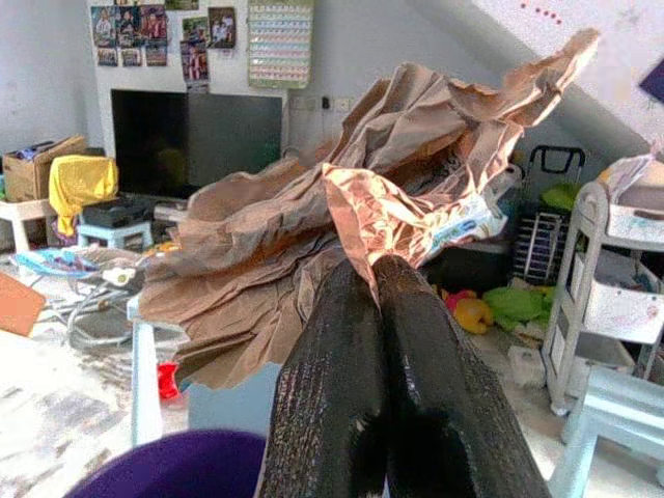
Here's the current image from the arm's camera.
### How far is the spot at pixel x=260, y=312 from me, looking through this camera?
approximately 0.4 feet

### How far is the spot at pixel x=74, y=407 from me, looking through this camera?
approximately 4.3 feet

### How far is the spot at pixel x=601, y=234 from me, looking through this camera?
approximately 4.1 feet

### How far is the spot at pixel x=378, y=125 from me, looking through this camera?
approximately 0.4 feet

